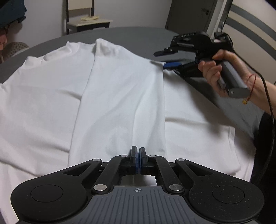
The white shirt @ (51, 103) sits 18.4 centimetres from the camera.
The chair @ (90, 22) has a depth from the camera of 96.0 centimetres.
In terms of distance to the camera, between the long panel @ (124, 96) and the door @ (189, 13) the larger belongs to the door.
